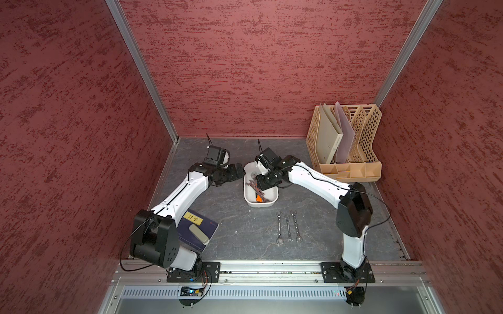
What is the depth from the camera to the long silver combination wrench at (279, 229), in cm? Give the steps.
Actual size ≈ 14.1 cm
Edges: (279, 213), (279, 245)
Size in the image = 245 - 213 = 32 px
Focal length ≈ 190 px
Depth = focal length * actual size / size in the image = 190 * 14.1 / 32 = 83.7 cm
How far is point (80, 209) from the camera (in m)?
0.60
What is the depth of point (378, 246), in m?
0.82
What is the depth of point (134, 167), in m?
0.86
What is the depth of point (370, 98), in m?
1.04
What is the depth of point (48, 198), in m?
0.51
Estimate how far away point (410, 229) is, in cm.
83.9
